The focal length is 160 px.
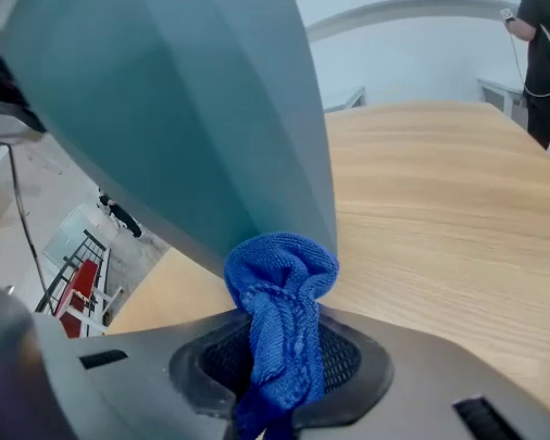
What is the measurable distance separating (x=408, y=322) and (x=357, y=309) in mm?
49

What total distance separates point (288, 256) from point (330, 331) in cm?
4.6

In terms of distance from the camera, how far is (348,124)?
0.49 m

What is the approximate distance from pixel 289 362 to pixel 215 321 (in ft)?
0.14

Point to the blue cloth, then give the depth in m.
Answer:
(278, 306), 0.083 m

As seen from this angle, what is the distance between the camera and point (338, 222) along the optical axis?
0.21 metres

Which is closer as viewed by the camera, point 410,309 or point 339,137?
point 410,309

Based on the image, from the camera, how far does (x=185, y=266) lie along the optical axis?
316 millimetres

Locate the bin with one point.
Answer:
[176,100]

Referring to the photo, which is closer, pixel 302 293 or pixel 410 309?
pixel 302 293

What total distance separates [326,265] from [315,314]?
0.095 ft

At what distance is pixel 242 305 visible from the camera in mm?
89

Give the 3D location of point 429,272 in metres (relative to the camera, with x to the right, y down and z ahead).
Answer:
(0.154, 0.051, 0.122)

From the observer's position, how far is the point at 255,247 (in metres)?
0.10

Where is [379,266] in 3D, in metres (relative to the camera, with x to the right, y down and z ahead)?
(0.110, 0.049, 0.151)

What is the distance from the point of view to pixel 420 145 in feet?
0.83

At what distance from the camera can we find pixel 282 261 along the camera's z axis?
0.09m

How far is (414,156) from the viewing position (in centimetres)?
23.5

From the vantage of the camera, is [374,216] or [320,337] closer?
[320,337]
